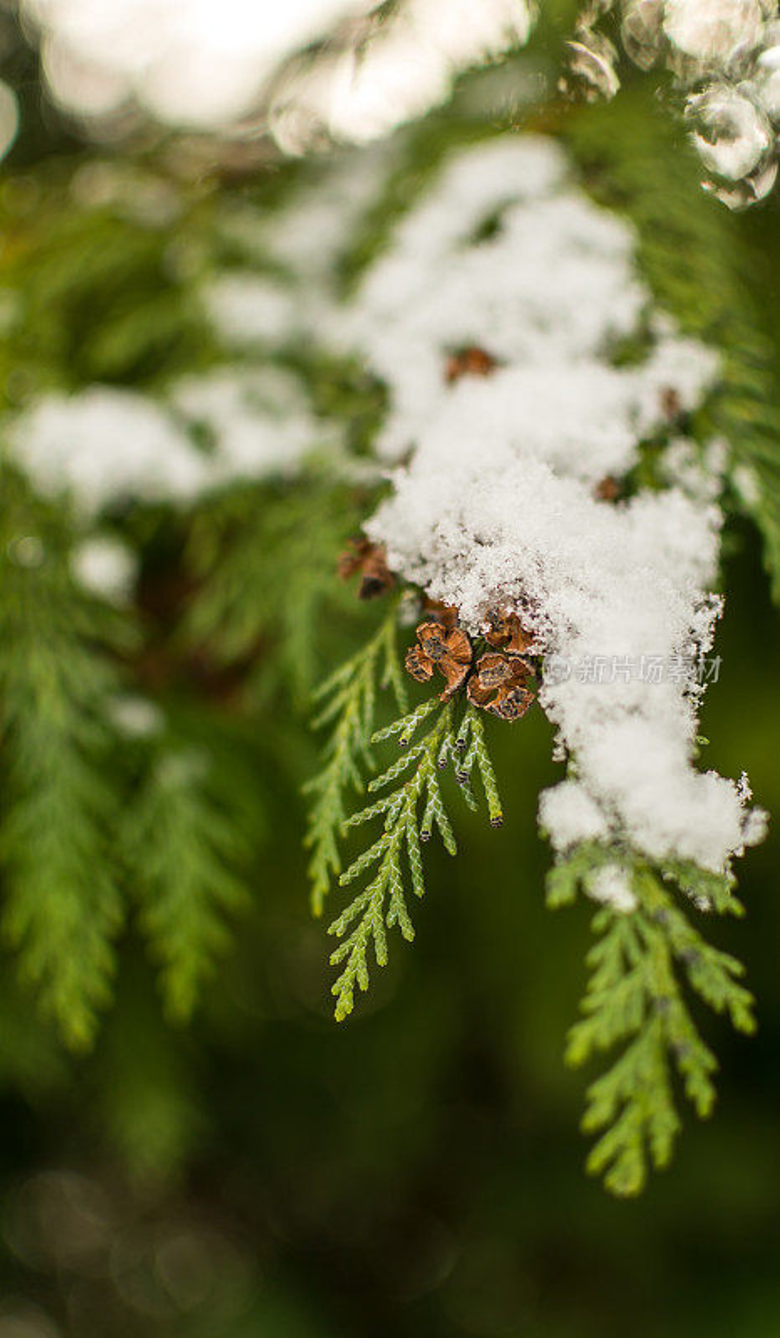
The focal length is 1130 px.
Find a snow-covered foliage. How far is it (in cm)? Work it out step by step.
Position in the image: (551, 474)
Opposite edges: (461, 158), (672, 855)
Apparent size = √((672 − 461)² + (855 − 158)²) = 728 px
Physical size ≈ 12.7 cm
Depth = focal length × physical size / apparent size = 1130 × 12.7 / 728 = 19.7 cm
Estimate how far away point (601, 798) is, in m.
0.167
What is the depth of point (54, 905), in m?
0.265
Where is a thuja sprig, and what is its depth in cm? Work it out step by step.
Position in the image: (648, 1016)
Opposite edges: (635, 1193), (661, 872)
Apparent size = √((661 − 635)² + (1193 − 872)²) = 322 px
Physical size ≈ 4.7 cm
Depth = focal length × physical size / apparent size = 1130 × 4.7 / 322 = 16.5 cm
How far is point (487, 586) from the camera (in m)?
0.172
